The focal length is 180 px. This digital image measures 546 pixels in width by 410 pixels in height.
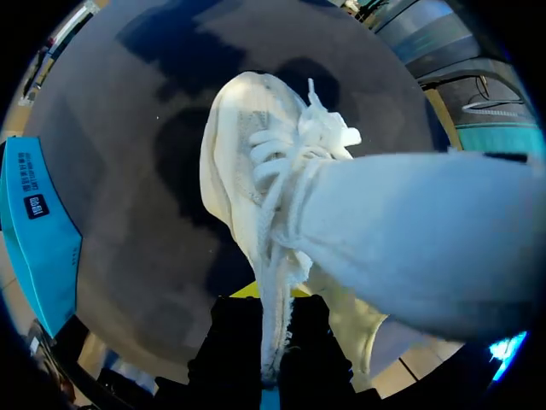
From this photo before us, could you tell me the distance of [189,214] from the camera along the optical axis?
7.87 inches

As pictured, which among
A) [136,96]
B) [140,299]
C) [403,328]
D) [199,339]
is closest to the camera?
[136,96]

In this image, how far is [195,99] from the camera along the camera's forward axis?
6.93 inches

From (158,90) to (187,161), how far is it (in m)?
0.117

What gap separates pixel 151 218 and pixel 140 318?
0.203 metres

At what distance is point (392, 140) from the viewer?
217mm

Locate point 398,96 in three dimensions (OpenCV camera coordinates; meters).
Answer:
(0.220, -0.193, 0.206)

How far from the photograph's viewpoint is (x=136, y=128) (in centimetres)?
17.0

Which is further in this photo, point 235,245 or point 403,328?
point 403,328

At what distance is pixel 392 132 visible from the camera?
21.5 cm

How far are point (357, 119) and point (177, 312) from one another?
38.8 centimetres

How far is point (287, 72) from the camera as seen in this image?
18.3cm

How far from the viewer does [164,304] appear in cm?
21.6

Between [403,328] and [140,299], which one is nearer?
[140,299]

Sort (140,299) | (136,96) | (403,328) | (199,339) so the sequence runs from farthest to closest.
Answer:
(403,328) > (199,339) > (140,299) > (136,96)

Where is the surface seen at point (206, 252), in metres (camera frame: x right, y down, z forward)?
(-0.080, 0.054, 0.211)

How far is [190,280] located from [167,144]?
178 mm

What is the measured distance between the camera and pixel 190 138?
0.607 feet

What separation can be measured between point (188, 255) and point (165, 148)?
5.40 inches

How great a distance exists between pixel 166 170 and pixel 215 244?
0.109 meters

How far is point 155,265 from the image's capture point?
8.04 inches

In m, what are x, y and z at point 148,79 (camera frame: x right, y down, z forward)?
(-0.172, -0.182, 0.157)

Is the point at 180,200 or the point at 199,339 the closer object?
the point at 180,200
